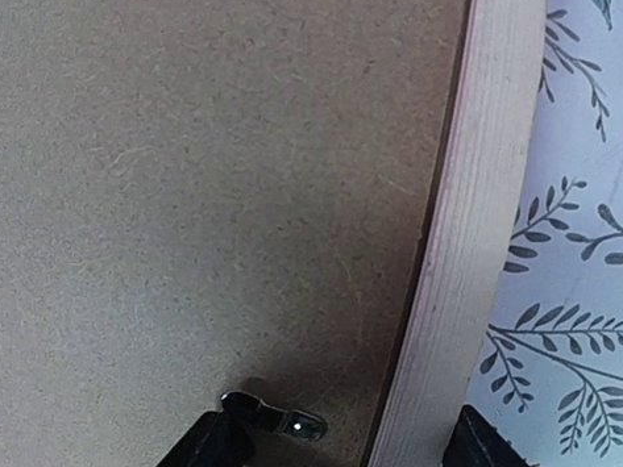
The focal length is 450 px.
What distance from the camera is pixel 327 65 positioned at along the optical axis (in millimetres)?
92

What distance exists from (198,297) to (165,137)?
0.038 metres

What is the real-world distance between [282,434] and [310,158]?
6.6 centimetres

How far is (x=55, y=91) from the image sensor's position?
102mm

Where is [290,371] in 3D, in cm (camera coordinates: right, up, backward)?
(-0.5, -3.2, -10.0)

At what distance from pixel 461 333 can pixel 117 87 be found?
96 mm

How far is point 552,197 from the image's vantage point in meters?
0.092

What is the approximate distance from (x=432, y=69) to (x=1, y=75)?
119 mm

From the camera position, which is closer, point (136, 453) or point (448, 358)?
point (448, 358)

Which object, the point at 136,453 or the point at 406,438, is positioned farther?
the point at 136,453

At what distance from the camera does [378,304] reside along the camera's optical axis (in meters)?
0.096

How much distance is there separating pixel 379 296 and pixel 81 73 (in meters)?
0.092

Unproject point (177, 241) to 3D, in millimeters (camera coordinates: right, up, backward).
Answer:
(-31, -2, -101)

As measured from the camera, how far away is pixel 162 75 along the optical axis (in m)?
0.097

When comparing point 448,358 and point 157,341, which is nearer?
point 448,358

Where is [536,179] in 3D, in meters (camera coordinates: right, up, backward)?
(0.051, 0.012, -0.092)

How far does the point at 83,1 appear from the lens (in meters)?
0.098

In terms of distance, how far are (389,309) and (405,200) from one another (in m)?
0.024

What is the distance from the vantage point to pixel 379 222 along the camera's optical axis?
9.4cm

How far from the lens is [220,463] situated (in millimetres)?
88

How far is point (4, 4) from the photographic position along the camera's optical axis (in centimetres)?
10.2
